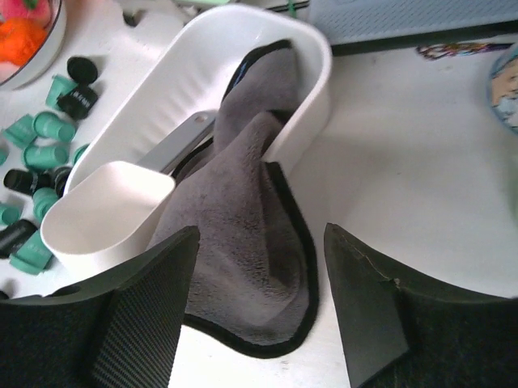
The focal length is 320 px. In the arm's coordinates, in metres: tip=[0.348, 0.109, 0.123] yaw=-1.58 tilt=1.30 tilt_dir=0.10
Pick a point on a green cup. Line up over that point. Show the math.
Green cup: pixel (47, 125)
Going straight down, the gripper lands at: (293, 263)
Error right in the picture ~ -0.305 m
Error up in the picture ~ 0.190 m
Picture right, in the arm's axes = (cos(yaw), sin(yaw)) = (cos(-1.58), sin(-1.58)) = (-0.009, -1.000)
Picture up, in the arm's axes = (-sin(yaw), cos(yaw)) = (1.000, -0.009)
Move = error right * picture right + error up * picture up = -0.305 * (-0.009, -1.000) + 0.190 * (1.000, -0.009) = (0.193, 0.303) m
Target = tip + move = (0.348, 0.109) + (0.193, 0.303) = (0.541, 0.412) m
Length of the move = sqrt(0.193**2 + 0.303**2) = 0.359 m
Lined up already (within 0.02 m)? 0.359 >= 0.02, so no
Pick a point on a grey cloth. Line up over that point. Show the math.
Grey cloth: pixel (248, 294)
Going straight down, the gripper lands at: (293, 263)
Error right in the picture ~ -0.024 m
Error up in the picture ~ -0.021 m
Picture right, in the arm's axes = (cos(yaw), sin(yaw)) = (cos(-1.58), sin(-1.58)) = (-0.009, -1.000)
Picture up, in the arm's axes = (-sin(yaw), cos(yaw)) = (1.000, -0.009)
Move = error right * picture right + error up * picture up = -0.024 * (-0.009, -1.000) + (-0.021) * (1.000, -0.009) = (-0.021, 0.024) m
Target = tip + move = (0.348, 0.109) + (-0.021, 0.024) = (0.327, 0.133) m
Length of the move = sqrt((-0.021)**2 + 0.024**2) = 0.032 m
Lined up already (within 0.02 m)? 0.032 >= 0.02, so no
